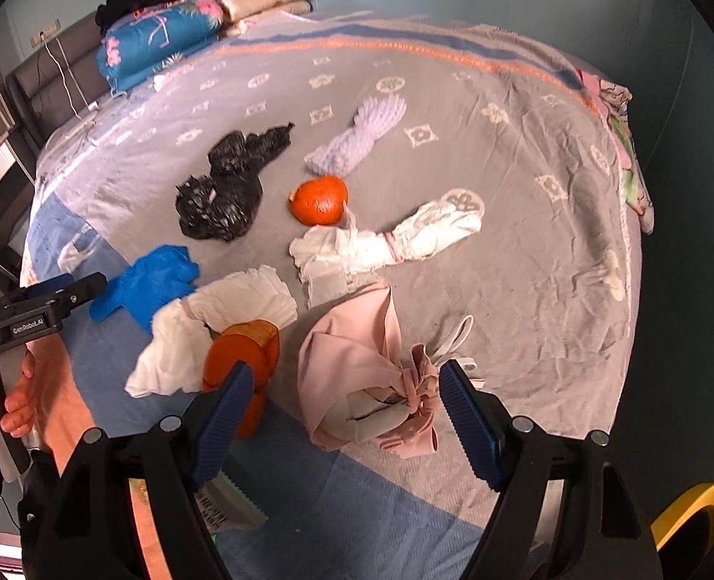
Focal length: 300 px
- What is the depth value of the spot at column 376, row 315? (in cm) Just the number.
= 18.8
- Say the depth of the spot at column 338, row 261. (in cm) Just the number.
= 20.9
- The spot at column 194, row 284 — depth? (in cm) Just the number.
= 23.0
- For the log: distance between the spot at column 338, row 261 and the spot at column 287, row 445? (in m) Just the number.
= 0.128
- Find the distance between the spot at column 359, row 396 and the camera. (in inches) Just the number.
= 5.6
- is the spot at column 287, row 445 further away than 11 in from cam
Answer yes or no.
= no
